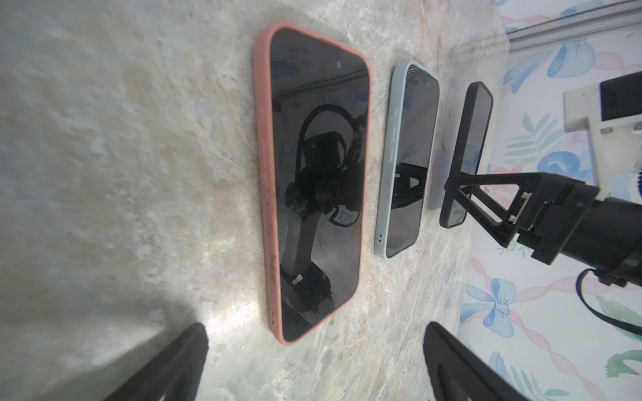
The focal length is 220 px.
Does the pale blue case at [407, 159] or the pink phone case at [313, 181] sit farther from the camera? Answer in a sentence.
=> The pale blue case is farther.
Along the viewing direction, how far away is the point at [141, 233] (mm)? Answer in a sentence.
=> It's about 79 millimeters away.
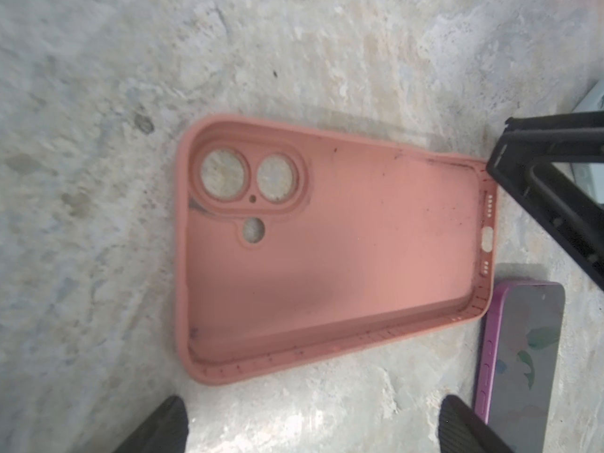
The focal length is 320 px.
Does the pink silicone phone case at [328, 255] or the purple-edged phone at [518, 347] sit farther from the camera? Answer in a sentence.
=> The purple-edged phone is farther.
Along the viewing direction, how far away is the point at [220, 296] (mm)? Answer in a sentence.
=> It's about 102 millimeters away.
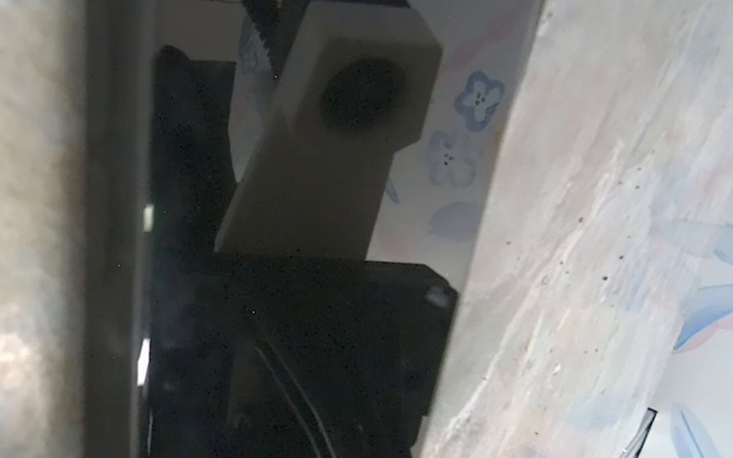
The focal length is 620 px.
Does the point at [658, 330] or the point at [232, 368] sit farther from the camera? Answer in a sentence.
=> The point at [658, 330] is farther.
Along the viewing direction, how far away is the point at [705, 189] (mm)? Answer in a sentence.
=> It's about 458 millimeters away.
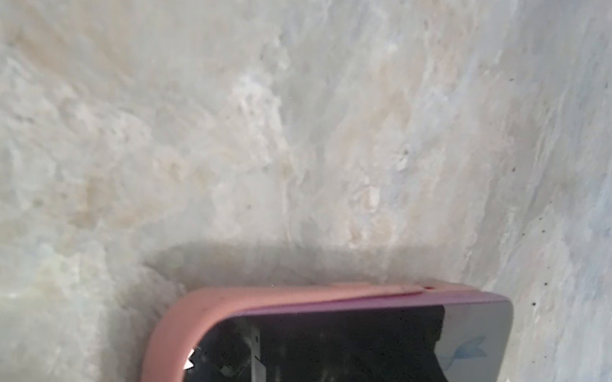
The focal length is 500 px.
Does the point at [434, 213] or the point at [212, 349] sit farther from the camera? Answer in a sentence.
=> The point at [434, 213] is farther.
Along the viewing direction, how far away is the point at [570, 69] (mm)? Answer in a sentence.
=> It's about 276 millimeters away.
